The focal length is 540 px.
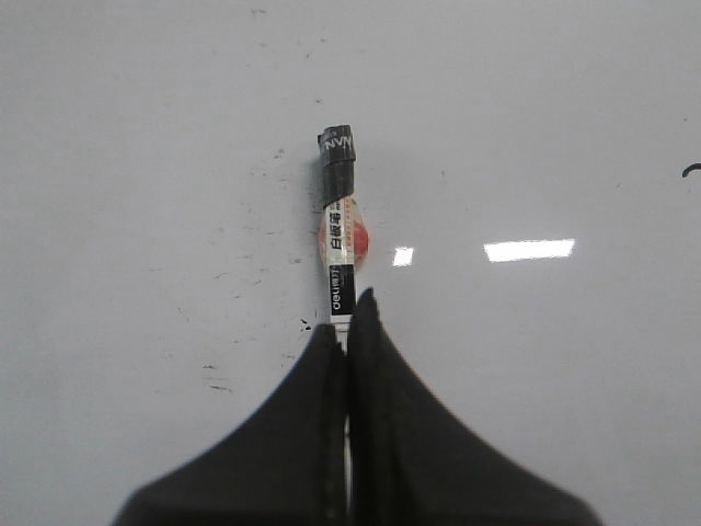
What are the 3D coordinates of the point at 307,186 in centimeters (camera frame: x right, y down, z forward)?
(-2.8, -3.2, 33.4)

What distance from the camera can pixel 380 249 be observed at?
329mm

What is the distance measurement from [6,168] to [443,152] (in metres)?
0.275

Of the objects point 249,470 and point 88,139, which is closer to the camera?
point 249,470

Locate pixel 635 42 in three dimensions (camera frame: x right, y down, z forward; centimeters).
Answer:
(17.8, -12.3, 33.9)

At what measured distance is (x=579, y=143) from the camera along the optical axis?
333 millimetres

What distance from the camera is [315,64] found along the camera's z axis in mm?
344

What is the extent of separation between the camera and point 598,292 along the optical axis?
0.322m

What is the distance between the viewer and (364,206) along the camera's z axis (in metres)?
0.332

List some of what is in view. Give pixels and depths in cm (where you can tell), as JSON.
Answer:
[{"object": "black stroke", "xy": [689, 169]}, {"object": "whiteboard", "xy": [131, 132], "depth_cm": 34.2}]

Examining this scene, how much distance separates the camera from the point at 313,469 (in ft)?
0.212

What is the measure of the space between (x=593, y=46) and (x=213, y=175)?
25.1 centimetres

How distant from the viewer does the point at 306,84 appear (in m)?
0.342

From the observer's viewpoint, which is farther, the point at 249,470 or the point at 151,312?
the point at 151,312

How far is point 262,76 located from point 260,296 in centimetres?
14.0

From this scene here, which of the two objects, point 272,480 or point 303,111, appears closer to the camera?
point 272,480

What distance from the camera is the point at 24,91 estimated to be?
1.140 feet

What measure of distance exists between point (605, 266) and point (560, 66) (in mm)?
127
